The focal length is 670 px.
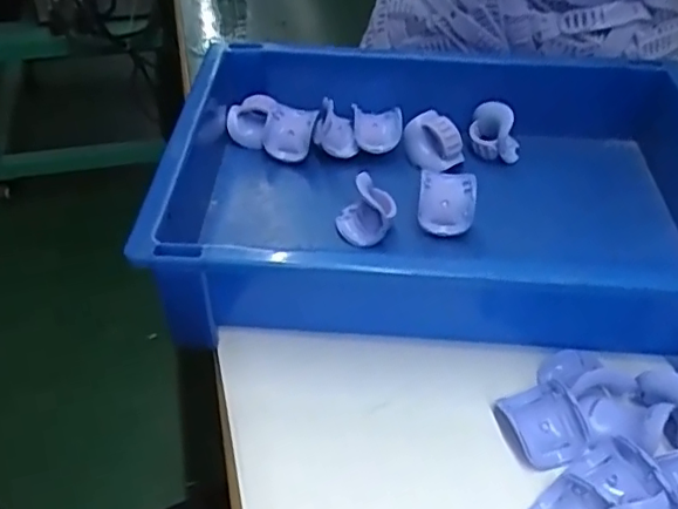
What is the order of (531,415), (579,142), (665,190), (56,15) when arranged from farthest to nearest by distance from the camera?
(56,15), (579,142), (665,190), (531,415)

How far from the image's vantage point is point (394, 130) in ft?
1.42

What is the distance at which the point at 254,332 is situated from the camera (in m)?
0.35

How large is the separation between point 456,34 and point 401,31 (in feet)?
0.15

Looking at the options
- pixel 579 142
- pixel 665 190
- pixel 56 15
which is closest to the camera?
pixel 665 190

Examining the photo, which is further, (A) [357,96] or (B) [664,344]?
(A) [357,96]

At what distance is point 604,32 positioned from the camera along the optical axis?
0.45 m

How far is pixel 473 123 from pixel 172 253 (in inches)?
9.22

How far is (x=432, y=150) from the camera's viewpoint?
428 millimetres

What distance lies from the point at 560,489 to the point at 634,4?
30.9 centimetres

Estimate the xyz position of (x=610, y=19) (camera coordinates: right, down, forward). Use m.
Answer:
(0.173, -0.150, 0.441)

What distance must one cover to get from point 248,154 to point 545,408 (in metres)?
0.24

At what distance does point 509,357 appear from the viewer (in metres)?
0.35

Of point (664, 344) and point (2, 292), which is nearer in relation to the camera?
point (664, 344)

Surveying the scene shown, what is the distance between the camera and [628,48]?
45.1cm

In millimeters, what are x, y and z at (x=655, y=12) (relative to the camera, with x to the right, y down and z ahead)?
(203, -155, 445)

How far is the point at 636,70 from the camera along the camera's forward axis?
1.431 ft

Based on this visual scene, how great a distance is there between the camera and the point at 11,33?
134.7cm

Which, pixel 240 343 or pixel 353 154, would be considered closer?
pixel 240 343

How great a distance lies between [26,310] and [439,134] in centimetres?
119.6

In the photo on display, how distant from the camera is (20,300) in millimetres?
1370

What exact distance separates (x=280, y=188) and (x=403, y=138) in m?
0.08

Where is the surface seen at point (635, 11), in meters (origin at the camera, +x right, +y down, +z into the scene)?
(0.188, -0.154, 0.439)
